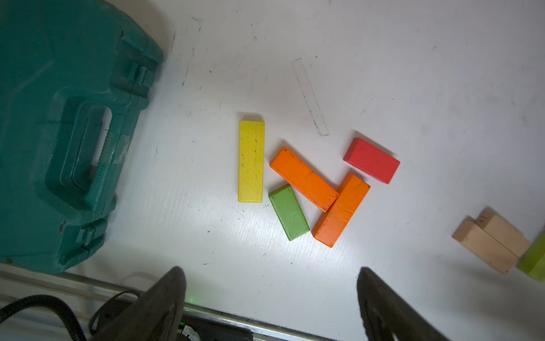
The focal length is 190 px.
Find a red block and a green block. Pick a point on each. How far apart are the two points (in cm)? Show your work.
Red block: pixel (364, 155), depth ≈ 22.5 cm
Green block: pixel (282, 199), depth ≈ 22.9 cm
Gap across the image ≈ 10.8 cm
Depth gap = 22.9 − 22.5 = 0.4 cm
Total distance = √(gap across the image² + depth gap²) = √(10.8² + 0.4²) = 10.8 cm
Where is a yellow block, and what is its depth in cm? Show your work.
Location: (252, 129)
Opposite edges: (239, 161), (263, 161)
Size in pixels = 263 − 239 = 24 px
Real size ≈ 2.8 cm
Depth = focal length × real size / size in pixels = 190 × 2.8 / 24 = 22.2 cm
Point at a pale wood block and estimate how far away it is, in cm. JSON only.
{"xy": [470, 235], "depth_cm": 25.1}
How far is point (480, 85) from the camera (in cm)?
23.4
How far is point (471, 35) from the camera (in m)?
0.224
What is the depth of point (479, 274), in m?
0.276
